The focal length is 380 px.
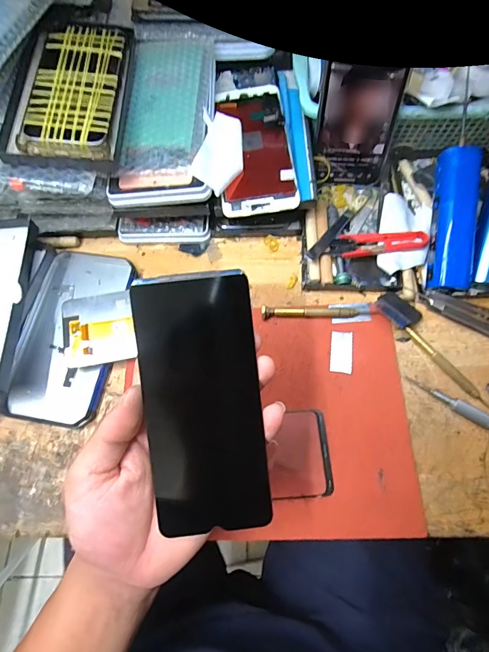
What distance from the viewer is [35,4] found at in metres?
0.330

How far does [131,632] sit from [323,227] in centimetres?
37.1

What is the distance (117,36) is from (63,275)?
0.243 metres

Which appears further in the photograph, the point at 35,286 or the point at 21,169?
the point at 35,286

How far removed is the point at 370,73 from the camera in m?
0.333

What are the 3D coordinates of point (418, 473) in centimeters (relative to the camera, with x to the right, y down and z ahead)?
(14.7, 12.5, 32.2)

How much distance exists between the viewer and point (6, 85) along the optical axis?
33.5 centimetres

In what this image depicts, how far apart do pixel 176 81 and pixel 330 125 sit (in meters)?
0.159

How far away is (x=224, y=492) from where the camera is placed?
23.4cm

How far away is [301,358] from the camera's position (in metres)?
0.359

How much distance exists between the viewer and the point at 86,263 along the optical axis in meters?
0.414

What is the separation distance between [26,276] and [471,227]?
1.380ft

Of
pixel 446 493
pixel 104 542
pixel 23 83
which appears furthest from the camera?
pixel 23 83

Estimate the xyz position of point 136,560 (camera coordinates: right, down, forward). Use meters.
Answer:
(-0.065, 0.142, 0.230)

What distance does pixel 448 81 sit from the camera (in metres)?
0.364

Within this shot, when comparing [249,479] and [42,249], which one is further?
[42,249]

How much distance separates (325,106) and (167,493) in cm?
35.7

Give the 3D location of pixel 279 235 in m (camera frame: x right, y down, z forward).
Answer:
(0.038, -0.098, 0.415)

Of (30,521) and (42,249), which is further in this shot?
(42,249)

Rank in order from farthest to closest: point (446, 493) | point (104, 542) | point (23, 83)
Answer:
point (23, 83) > point (446, 493) > point (104, 542)

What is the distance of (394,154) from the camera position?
16.48 inches

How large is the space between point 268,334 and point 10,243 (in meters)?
0.281

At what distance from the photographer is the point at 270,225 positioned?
411 millimetres
